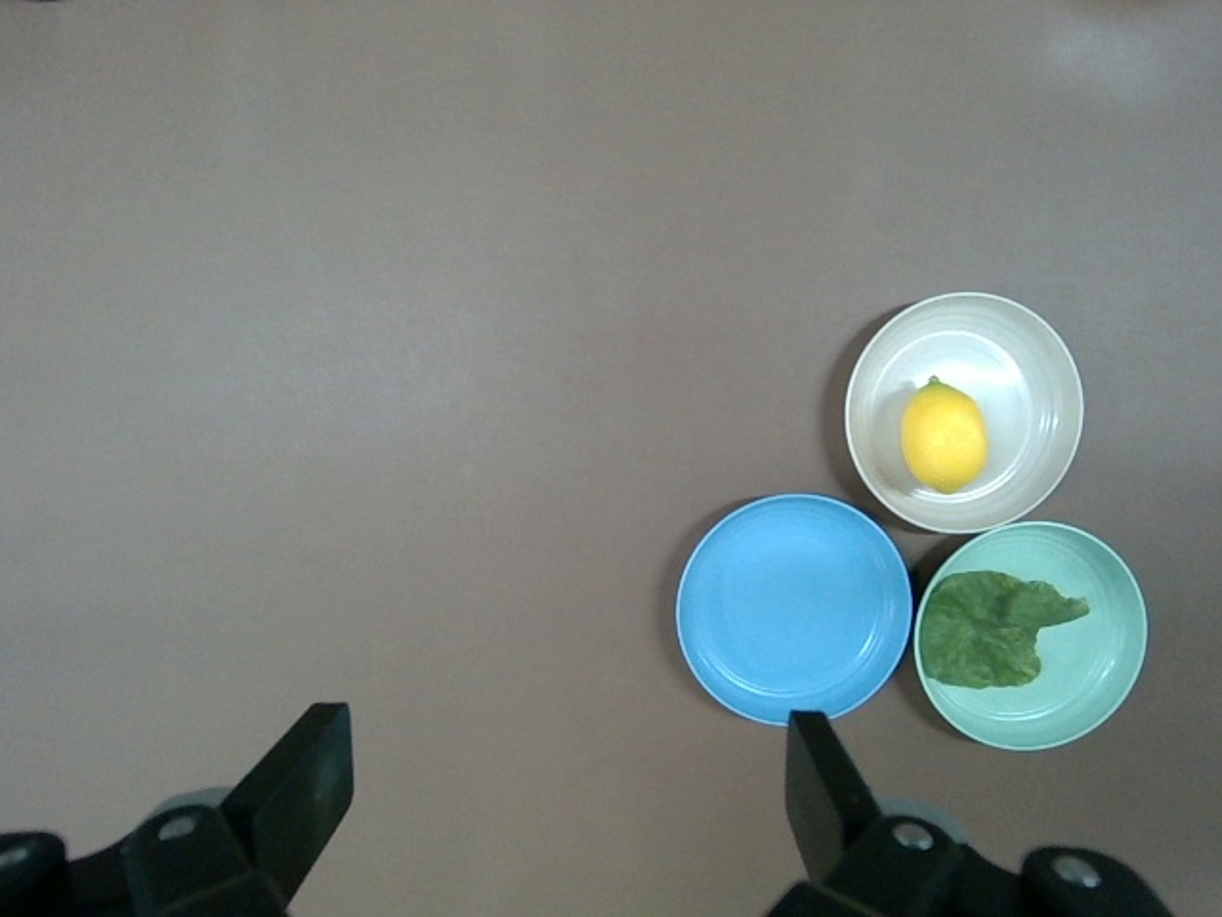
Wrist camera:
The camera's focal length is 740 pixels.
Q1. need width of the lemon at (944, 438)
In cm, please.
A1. The estimated width of the lemon at (944, 438) is 7.0 cm.

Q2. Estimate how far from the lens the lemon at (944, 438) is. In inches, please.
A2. The range from the camera to the lemon at (944, 438) is 22.4 in.

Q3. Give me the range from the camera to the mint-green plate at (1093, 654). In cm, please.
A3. From the viewpoint of this photo, the mint-green plate at (1093, 654) is 63.5 cm away.

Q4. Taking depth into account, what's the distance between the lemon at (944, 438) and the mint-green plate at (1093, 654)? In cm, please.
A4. Straight-line distance, the lemon at (944, 438) to the mint-green plate at (1093, 654): 25.2 cm.

